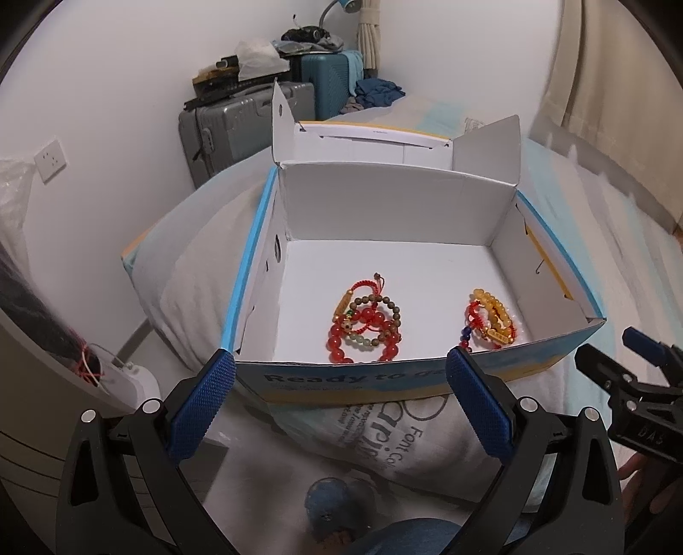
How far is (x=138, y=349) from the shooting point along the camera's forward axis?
78.6 centimetres

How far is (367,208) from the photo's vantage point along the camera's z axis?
33.2 centimetres

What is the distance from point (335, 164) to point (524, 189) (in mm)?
620

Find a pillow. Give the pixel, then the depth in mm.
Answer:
(197, 273), 335 mm

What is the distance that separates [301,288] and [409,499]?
0.69 meters

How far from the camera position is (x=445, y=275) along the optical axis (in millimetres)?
339

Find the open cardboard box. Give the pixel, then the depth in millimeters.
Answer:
(376, 380), 171 millimeters

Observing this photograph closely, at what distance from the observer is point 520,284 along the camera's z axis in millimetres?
308

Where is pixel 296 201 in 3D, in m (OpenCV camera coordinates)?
(-0.054, -0.100, 0.319)

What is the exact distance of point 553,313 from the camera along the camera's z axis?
24.0 centimetres

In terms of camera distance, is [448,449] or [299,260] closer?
[448,449]

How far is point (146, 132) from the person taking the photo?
1.773 ft

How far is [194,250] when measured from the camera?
1.170ft

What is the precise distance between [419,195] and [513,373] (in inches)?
9.51

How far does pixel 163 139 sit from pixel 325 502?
1.15m

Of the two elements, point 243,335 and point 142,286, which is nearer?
point 243,335

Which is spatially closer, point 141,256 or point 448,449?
point 448,449

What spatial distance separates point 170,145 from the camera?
2.116 feet

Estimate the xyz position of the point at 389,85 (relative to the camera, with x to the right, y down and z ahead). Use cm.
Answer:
(23.6, -91.6, 96.4)
